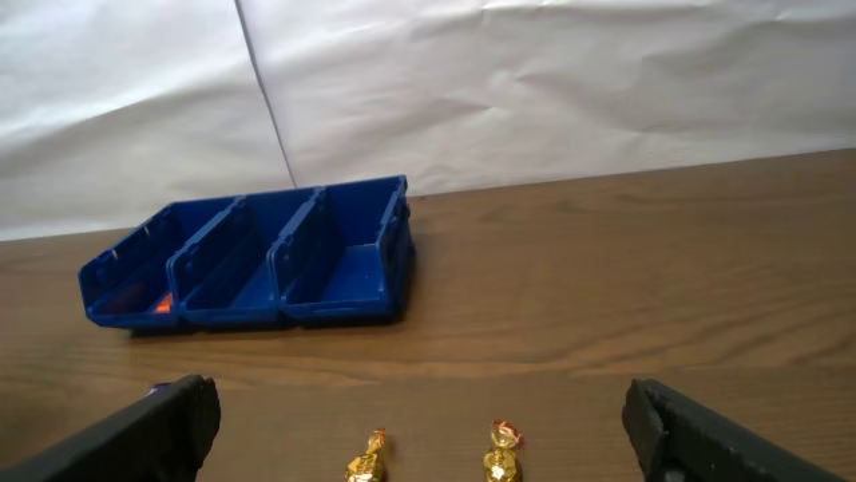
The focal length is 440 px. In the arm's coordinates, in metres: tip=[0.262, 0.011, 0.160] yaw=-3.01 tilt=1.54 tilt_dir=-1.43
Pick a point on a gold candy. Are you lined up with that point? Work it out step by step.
Gold candy: at (500, 459)
Where the gripper would land if it went straight down: below the image
Gap right in the image ≈ 0.014 m
Gap up in the image ≈ 0.085 m
Image right, in the arm's axes = (cos(yaw), sin(yaw)) = (cos(-3.01), sin(-3.01)) = (-0.991, -0.131)
Image up, in the arm's axes = (-sin(yaw), cos(yaw)) = (0.131, -0.991)
Move = gap right · image right + gap up · image up = 0.014 · (-0.991, -0.131) + 0.085 · (0.131, -0.991) = (-0.003, -0.086) m
New position = tip + move = (0.262, 0.011) + (-0.003, -0.086) = (0.259, -0.075) m
Distance to move = √((-0.003)² + (-0.086)²) = 0.086 m
Lined up (within 0.02 m)? 0.086 ≥ 0.02, so no
